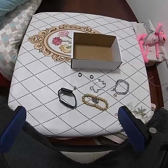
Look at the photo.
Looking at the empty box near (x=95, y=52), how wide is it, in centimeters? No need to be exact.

19

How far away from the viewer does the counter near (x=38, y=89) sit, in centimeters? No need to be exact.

38

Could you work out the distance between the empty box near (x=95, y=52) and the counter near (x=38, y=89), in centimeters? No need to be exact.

27

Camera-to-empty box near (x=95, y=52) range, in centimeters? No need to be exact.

45

